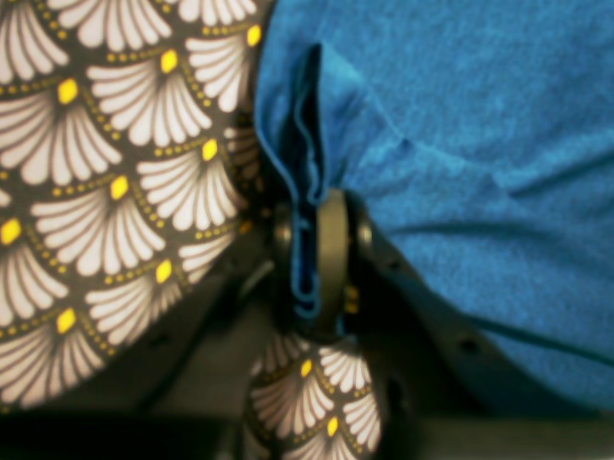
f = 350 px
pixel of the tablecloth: (56,191)
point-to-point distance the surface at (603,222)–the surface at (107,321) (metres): 0.199
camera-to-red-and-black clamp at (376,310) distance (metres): can't see any red-and-black clamp
